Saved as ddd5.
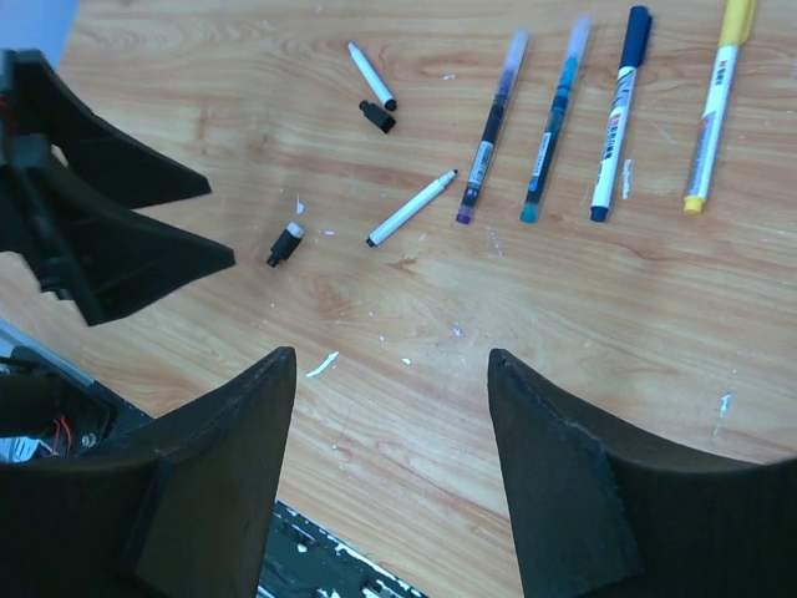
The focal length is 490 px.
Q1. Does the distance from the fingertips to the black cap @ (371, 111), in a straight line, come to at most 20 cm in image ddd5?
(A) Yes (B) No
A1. B

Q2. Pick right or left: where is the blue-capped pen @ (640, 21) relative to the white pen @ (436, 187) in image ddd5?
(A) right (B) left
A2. A

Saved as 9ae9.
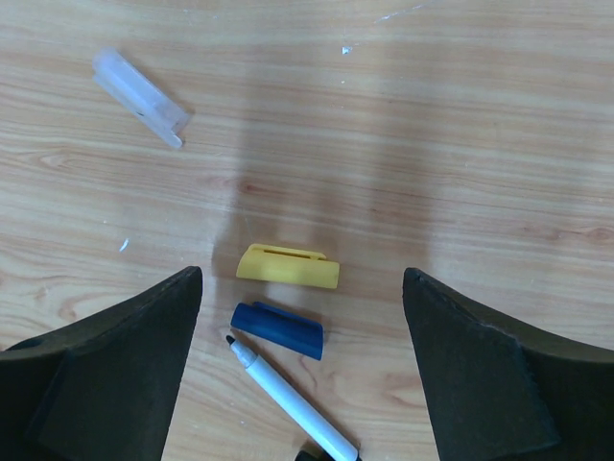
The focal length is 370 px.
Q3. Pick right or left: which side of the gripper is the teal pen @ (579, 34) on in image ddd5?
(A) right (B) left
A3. A

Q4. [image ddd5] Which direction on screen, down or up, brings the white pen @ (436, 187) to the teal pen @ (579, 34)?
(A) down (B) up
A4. B

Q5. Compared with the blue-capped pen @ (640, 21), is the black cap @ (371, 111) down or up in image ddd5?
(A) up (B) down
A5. B

